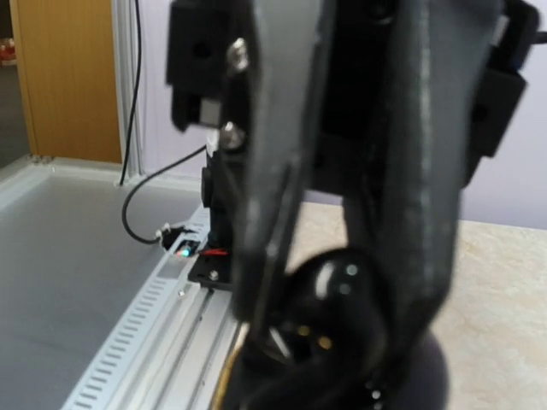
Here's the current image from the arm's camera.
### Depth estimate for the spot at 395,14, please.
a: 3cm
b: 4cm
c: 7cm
c: 7cm

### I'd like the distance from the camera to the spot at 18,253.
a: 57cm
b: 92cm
a: 57cm

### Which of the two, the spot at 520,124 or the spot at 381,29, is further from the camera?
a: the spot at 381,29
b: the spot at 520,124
b: the spot at 520,124

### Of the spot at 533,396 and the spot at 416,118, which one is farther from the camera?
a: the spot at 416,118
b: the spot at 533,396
b: the spot at 533,396

